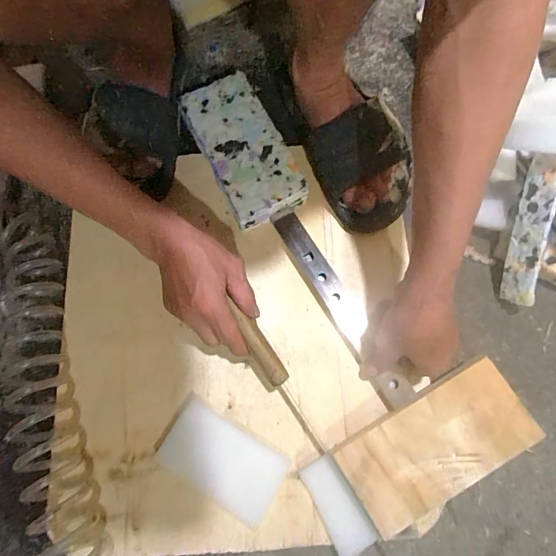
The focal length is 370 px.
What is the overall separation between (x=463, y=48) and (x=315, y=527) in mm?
440

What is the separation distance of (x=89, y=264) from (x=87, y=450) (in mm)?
214

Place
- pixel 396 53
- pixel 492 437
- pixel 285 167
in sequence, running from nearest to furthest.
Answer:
1. pixel 492 437
2. pixel 285 167
3. pixel 396 53

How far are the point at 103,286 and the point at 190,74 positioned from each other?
0.336 metres

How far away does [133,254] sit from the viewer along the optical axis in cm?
46.1

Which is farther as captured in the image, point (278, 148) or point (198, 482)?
point (278, 148)

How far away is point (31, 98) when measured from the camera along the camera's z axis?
0.300 meters

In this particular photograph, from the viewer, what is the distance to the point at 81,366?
43.4 cm

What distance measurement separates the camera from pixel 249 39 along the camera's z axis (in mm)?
561

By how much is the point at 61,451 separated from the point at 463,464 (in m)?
0.415

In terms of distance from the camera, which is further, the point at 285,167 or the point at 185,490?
the point at 285,167

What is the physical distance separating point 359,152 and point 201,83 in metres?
0.281

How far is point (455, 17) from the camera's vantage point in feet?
0.808

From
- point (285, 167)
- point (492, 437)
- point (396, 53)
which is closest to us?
point (492, 437)

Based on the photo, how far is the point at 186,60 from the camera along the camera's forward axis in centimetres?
55.1

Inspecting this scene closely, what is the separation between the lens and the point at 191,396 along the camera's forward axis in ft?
1.377

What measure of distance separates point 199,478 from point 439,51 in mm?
437

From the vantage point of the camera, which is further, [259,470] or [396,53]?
[396,53]

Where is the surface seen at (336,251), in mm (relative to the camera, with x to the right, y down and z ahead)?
(72, -33, 463)

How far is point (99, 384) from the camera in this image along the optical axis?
43.0 centimetres

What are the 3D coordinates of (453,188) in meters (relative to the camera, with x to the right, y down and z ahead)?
(0.131, -0.067, 0.280)

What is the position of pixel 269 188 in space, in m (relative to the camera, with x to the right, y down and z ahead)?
(-0.010, -0.105, 0.439)

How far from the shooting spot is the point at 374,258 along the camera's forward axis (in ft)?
1.506
